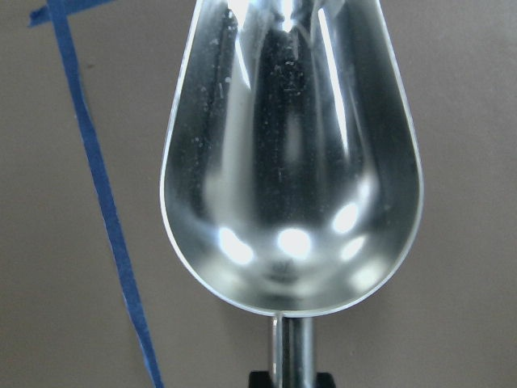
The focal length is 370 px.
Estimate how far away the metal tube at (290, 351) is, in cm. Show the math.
Real size ≈ 1.6 cm
Edge pixels: (271, 351), (313, 351)
Size in pixels = 313 - 271 = 42 px
Distance from the camera = focal length × real size / size in pixels = 370 × 1.6 / 42 = 14.1 cm
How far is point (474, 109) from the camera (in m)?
0.21
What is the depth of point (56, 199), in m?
0.23
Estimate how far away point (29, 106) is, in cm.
23.0
